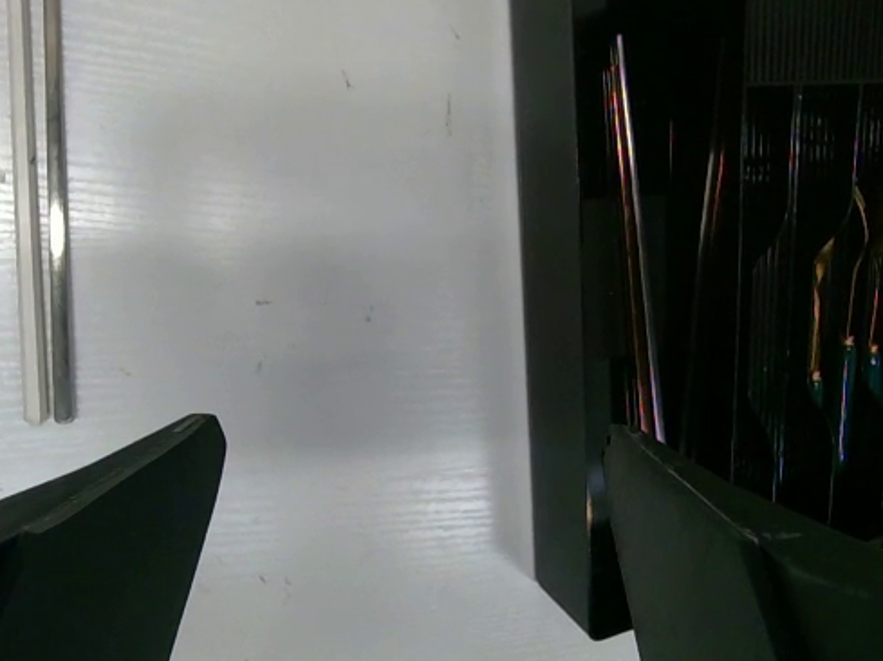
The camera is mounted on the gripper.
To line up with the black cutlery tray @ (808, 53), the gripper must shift right.
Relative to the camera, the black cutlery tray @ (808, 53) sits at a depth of 14 inches.
